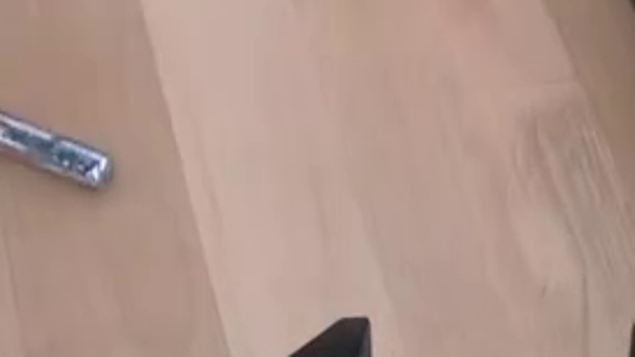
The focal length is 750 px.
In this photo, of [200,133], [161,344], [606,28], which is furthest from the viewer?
[606,28]

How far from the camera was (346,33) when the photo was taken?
0.249m

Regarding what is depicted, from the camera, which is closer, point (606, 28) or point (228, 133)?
point (228, 133)

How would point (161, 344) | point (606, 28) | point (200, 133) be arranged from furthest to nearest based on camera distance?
point (606, 28)
point (200, 133)
point (161, 344)

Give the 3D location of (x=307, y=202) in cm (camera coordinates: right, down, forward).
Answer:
(-0.2, 0.7, 22.2)

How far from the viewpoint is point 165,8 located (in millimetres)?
240

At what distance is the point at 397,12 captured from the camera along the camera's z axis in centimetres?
25.7

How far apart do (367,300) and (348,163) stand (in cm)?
4.3

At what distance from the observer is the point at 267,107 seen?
9.15 inches

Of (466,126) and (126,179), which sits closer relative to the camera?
(126,179)

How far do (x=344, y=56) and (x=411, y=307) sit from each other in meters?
0.084

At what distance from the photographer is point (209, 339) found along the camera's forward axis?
200mm

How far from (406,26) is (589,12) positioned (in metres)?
0.075

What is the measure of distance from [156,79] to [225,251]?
0.183 feet

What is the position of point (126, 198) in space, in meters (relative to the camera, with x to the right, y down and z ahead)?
(-0.050, 0.006, 0.213)

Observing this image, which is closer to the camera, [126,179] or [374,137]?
[126,179]

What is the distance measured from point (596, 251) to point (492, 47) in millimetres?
79

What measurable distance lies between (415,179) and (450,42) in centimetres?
5.5

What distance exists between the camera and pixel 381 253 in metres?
0.219

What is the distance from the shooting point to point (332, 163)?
22.8cm

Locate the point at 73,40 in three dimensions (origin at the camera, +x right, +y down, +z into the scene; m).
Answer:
(-0.068, -0.039, 0.230)

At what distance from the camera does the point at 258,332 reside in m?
0.203

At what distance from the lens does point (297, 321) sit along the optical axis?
8.13 inches
